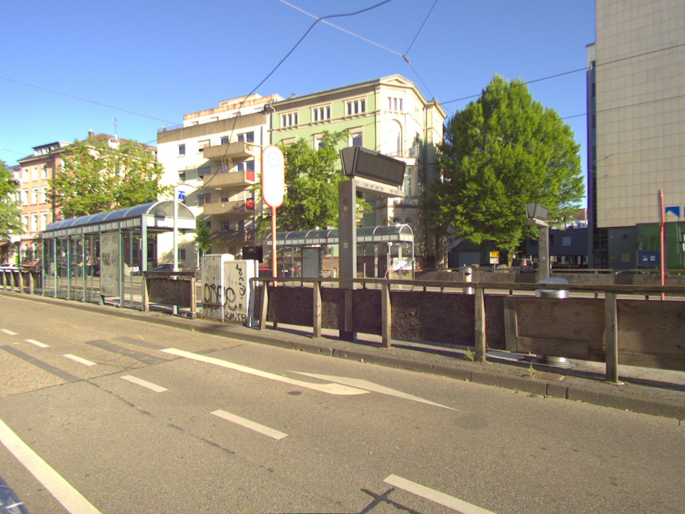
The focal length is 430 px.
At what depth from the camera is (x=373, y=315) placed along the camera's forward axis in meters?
6.69

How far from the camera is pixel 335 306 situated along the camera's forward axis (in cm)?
722

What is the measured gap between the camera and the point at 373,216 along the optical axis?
118 feet

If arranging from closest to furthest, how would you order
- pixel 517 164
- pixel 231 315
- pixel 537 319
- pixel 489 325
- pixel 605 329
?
pixel 605 329
pixel 537 319
pixel 489 325
pixel 231 315
pixel 517 164

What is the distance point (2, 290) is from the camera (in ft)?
68.9

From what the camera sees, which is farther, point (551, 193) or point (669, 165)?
point (669, 165)

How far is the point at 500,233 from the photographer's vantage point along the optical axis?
110 feet

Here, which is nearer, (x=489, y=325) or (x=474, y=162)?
(x=489, y=325)

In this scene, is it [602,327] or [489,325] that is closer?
[602,327]

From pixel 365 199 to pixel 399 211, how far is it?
328cm

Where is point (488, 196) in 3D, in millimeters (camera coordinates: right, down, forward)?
(11938, -4851, 35823)

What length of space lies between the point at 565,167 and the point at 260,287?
97.9 ft

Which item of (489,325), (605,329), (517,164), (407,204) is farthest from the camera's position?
(407,204)

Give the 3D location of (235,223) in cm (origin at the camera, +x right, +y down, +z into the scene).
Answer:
(-1067, -320, 4201)

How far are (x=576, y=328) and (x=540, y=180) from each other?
26542 mm

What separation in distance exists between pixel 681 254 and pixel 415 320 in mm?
30121

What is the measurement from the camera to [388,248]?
2044 cm

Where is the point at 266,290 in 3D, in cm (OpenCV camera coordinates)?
(-148, 63, 826)

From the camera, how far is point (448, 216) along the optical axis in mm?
30537

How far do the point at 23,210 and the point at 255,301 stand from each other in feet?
217

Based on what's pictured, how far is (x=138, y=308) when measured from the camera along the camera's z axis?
12115 millimetres

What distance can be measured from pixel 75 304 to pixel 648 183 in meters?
37.6

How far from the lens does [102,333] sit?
8636 millimetres
